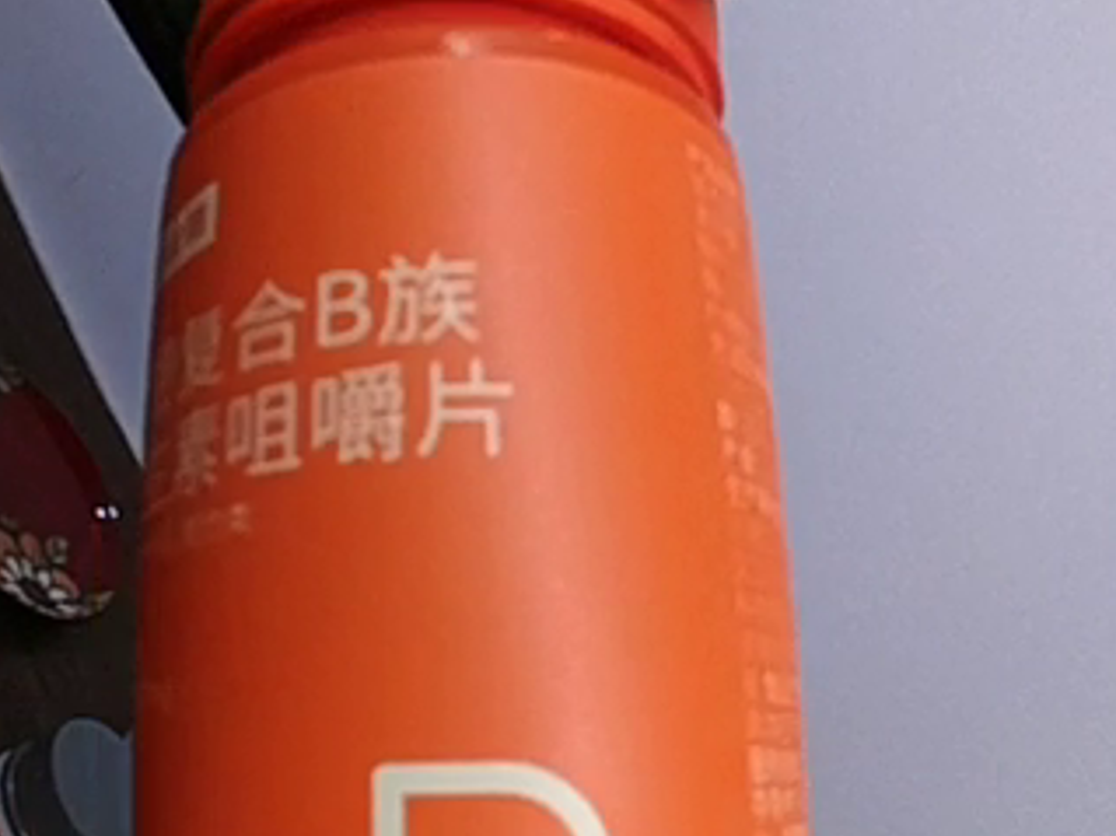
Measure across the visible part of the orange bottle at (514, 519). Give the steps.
Physical span ≈ 4.7 cm
Opposite edges: (148, 519), (781, 519)
Span in pixels = 781 - 148 = 633 px
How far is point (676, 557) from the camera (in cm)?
7.7
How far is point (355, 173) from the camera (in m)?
0.08
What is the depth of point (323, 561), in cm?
7.4
